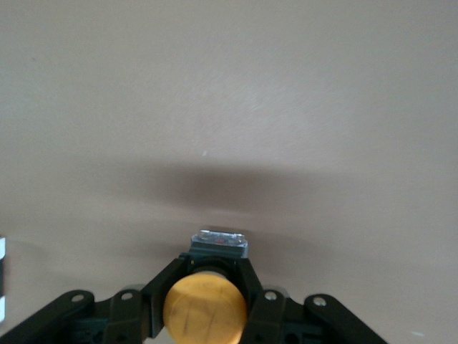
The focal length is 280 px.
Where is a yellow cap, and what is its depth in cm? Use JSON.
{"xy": [204, 306], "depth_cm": 11.5}
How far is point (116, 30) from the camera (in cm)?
21.1
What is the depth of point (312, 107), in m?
0.210
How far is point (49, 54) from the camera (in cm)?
21.4
